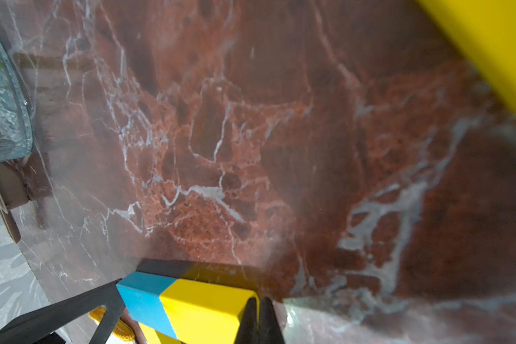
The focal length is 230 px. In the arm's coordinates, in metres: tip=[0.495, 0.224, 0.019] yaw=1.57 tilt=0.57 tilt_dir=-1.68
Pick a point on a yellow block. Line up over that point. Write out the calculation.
Yellow block: at (205, 308)
Going straight down, the gripper lands at: (267, 294)
Gap right in the image ≈ -0.025 m
Gap up in the image ≈ -0.011 m
Image right, in the arm's axes = (cos(yaw), sin(yaw)) = (cos(1.57), sin(1.57)) = (0.001, 1.000)
Image up, in the arm's axes = (-sin(yaw), cos(yaw)) = (-1.000, 0.001)
Move = gap right × image right + gap up × image up = -0.025 × (0.001, 1.000) + (-0.011) × (-1.000, 0.001) = (0.011, -0.025) m
Target = tip + move = (0.495, 0.224) + (0.011, -0.025) = (0.506, 0.199) m
Length of the move = √(0.011² + (-0.025)²) = 0.027 m
Lined up before moving (within 0.02 m)? 0.027 ≥ 0.02, so no
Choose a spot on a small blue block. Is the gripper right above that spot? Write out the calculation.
Small blue block: at (141, 287)
Going straight down, the gripper lands at: (267, 294)
Gap right in the image ≈ -0.084 m
Gap up in the image ≈ -0.035 m (measured in the arm's xy plane; from this camera angle, the point appears above the landing spot)
Image right, in the arm's axes = (cos(yaw), sin(yaw)) = (cos(1.57), sin(1.57)) = (0.001, 1.000)
Image up, in the arm's axes = (-sin(yaw), cos(yaw)) = (-1.000, 0.001)
Move = gap right × image right + gap up × image up = -0.084 × (0.001, 1.000) + (-0.035) × (-1.000, 0.001) = (0.035, -0.084) m
Target = tip + move = (0.495, 0.224) + (0.035, -0.084) = (0.530, 0.140) m
Length of the move = √(0.035² + (-0.084)²) = 0.091 m
Lined up (within 0.02 m)? 0.091 ≥ 0.02, so no
